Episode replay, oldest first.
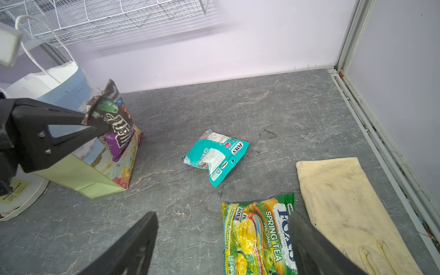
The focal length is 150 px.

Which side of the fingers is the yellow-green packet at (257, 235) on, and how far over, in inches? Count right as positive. 2.6
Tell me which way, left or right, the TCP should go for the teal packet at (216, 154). left
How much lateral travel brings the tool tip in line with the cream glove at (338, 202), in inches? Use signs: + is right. 9.1
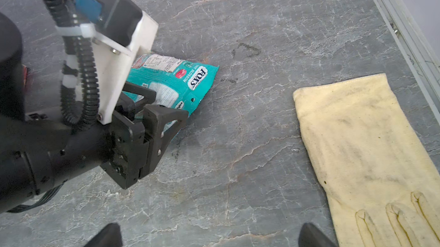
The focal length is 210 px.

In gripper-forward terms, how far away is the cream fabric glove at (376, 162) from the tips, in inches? 5.5
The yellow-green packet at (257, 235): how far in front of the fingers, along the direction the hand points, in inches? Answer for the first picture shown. 4.2
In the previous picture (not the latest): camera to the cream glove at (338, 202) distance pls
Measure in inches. 11.9
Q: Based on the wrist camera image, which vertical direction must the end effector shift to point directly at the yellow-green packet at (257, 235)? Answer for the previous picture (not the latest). down
